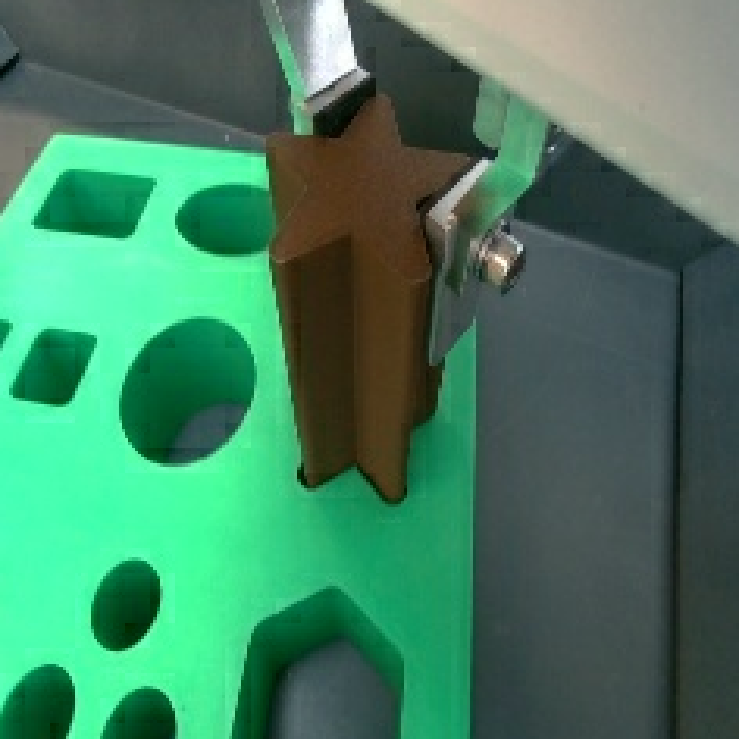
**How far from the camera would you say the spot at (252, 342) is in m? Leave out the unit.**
0.211

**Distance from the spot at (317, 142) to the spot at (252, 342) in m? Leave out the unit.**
0.089

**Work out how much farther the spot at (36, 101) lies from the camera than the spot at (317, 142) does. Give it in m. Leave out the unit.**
0.227

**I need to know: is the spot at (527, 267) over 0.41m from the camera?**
No.

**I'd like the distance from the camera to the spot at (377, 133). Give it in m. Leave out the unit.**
0.142

